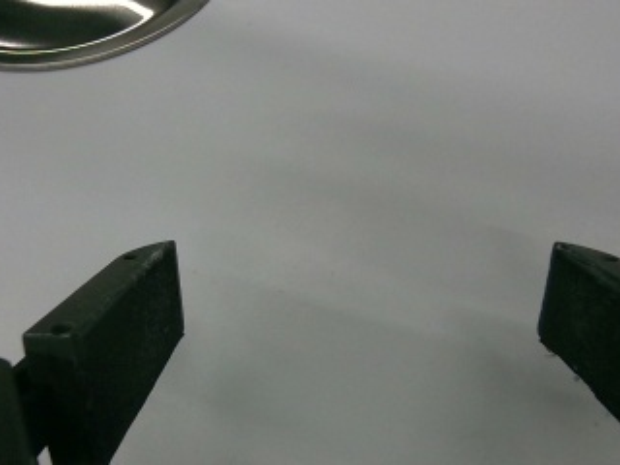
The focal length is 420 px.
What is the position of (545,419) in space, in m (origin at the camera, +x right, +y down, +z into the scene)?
(0.057, 0.045, 0.099)

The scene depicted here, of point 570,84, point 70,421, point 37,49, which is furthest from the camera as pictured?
point 37,49

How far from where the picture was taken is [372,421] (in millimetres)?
101

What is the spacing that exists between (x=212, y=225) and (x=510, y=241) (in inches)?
3.55

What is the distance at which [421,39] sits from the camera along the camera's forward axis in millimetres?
169

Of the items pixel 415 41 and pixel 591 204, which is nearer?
pixel 591 204

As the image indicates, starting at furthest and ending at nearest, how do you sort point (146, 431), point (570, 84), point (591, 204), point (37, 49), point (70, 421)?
point (37, 49) > point (570, 84) > point (591, 204) > point (146, 431) > point (70, 421)

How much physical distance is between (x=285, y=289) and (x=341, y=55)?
0.100 metres

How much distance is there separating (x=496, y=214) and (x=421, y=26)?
93mm

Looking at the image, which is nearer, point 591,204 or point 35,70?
point 591,204

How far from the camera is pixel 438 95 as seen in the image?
153 millimetres

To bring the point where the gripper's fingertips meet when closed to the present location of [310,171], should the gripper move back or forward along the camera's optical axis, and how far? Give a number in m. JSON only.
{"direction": "forward", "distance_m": 0.027}

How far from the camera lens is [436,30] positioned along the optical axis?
171 millimetres

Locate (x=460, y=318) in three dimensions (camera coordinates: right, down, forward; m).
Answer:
(0.041, 0.023, 0.112)

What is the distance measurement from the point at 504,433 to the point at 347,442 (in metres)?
0.037

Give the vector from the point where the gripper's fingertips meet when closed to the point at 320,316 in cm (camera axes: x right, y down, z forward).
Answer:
(-0.9, 1.7, 0.3)

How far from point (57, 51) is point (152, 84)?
1.81 inches

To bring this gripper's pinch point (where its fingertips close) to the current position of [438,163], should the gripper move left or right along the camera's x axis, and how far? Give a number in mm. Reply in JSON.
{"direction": "right", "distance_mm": 30}

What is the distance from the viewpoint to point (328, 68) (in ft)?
0.534

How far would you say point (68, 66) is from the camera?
0.172m

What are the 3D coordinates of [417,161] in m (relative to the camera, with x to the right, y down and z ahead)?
(0.036, -0.023, 0.139)

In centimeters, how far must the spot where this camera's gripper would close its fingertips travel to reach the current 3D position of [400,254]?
1.8

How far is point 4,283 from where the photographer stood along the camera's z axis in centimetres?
12.5

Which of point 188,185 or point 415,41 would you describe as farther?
point 415,41

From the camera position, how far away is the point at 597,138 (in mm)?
139

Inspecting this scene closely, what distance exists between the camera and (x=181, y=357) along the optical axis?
0.112 meters

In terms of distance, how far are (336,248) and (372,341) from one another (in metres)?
0.029
